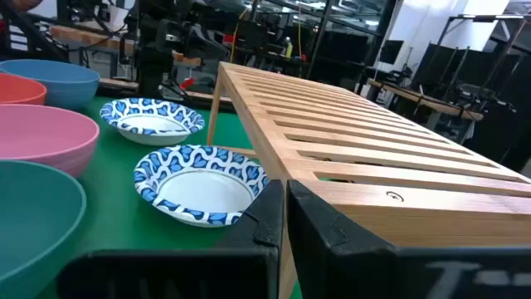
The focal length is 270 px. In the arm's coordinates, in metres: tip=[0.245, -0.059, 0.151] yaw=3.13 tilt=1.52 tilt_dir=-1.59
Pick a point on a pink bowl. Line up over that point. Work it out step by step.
Pink bowl: pixel (48, 135)
Going straight down, the gripper lands at: (290, 198)
Error right in the image ≈ -0.288 m
Error up in the image ≈ 0.261 m
Image right, in the arm's axes = (cos(yaw), sin(yaw)) = (cos(3.13), sin(3.13)) = (-1.000, 0.012)
Image up, in the arm's axes = (-sin(yaw), cos(yaw)) = (-0.012, -1.000)
Move = error right * image right + error up * image up = -0.288 * (-1.000, 0.012) + 0.261 * (-0.012, -1.000) = (0.285, -0.264) m
Goal = tip + move = (0.245, -0.059) + (0.285, -0.264) = (0.530, -0.323) m
Distance to move = sqrt(0.285^2 + (-0.264)^2) = 0.388 m
Lined up already (within 0.02 m)? 0.388 >= 0.02, so no
